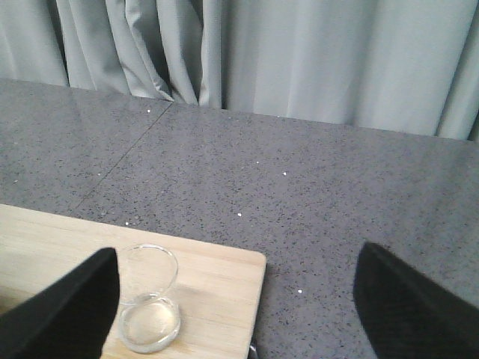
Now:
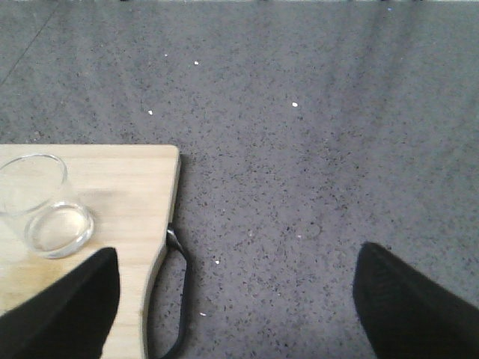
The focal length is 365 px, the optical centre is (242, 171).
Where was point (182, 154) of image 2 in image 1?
[267, 263]
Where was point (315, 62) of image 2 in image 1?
[402, 191]
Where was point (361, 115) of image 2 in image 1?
[453, 255]
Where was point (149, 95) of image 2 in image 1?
[239, 197]
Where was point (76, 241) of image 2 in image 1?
[163, 340]
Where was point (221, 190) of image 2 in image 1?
[303, 310]
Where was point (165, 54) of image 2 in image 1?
[257, 162]
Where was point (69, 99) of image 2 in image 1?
[168, 189]
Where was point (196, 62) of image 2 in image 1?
[285, 173]
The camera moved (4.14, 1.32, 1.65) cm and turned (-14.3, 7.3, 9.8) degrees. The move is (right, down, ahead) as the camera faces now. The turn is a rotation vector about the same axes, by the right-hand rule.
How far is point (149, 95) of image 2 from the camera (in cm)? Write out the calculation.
Same point in image 1: (239, 197)
Lens distortion: small
With the camera's turn undone = (239, 197) rotated by (14.3, -7.3, -9.8) degrees = (188, 110)
Parallax in x = 188 - 149 = 39 px
Pixels from centre = 188 - 242 = -54 px
Depth = (focal length · move right - pixels from centre · move ahead) / parallax = (365 · 4.14 - (-54) · 1.65) / 39 = (1511.1 - (-89.1)) / 39 = 1600.2 / 39 = 41.0 cm
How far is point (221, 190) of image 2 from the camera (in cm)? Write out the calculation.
Same point in image 1: (303, 310)
Lens distortion: small
With the camera's turn undone = (303, 310) rotated by (14.3, -7.3, -9.8) degrees = (267, 204)
Parallax in x = 267 - 221 = 46 px
Pixels from centre = 267 - 242 = 25 px
Depth = (focal length · move right - pixels from centre · move ahead) / parallax = (365 · 4.14 - 25 · 1.65) / 46 = (1511.1 - 41.25) / 46 = 1469.85 / 46 = 32.0 cm
